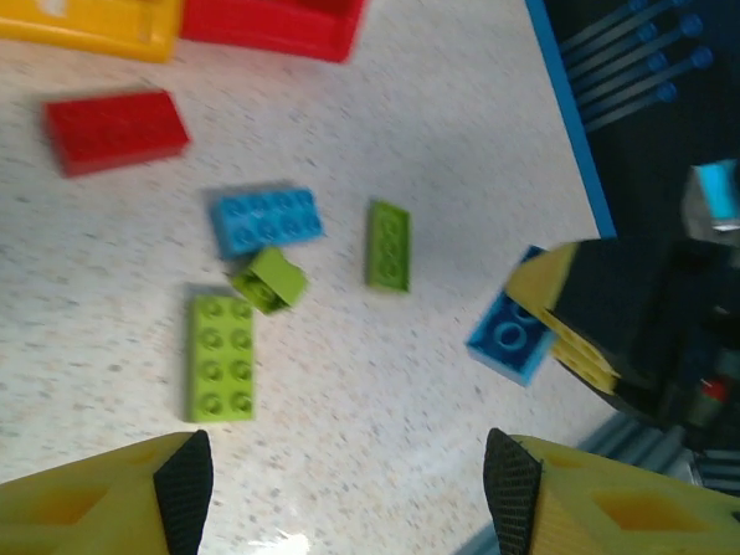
In 3D, how far are the fingertips from the small lime green brick at (271, 281)?
Answer:
Approximately 17.4 cm
In 3D, how far are the fingertips from the red plastic bin at (275, 21)?
Answer:
Approximately 27.5 cm
In 3D, how far are the fingertips from the narrower green brick at (389, 245)?
Answer:
Approximately 26.3 cm
In 3D, how far are the fingertips from the blue studded plastic brick at (266, 221)?
Answer:
Approximately 20.2 cm
In 3D, how far are the fingertips from the flat red plastic brick at (114, 132)?
Answer:
Approximately 21.4 cm
In 3D, how far are the fingertips from the long lime green brick at (221, 358)?
Answer:
Approximately 16.6 cm
Side offset from my fingertips to the orange-yellow plastic bin at (71, 21)?
Answer:
13.0 cm left
The orange-yellow plastic bin at (71, 21): still ahead of the fingertips after they advance 30 cm in the direction they face?
Answer:
No
